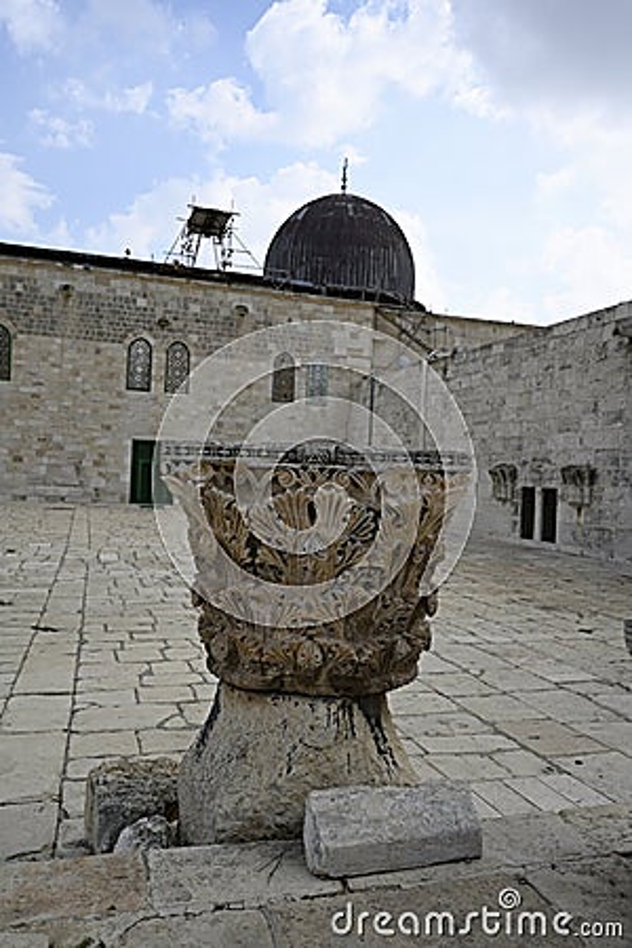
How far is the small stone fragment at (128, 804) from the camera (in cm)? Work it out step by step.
Edges: (108, 760), (108, 852)
Real size: about 28.2 cm
Size in pixels = 852 - 760 = 92 px
Focal length: about 800 px
Depth = focal length * real size / size in pixels = 800 * 28.2 / 92 = 245.2 cm
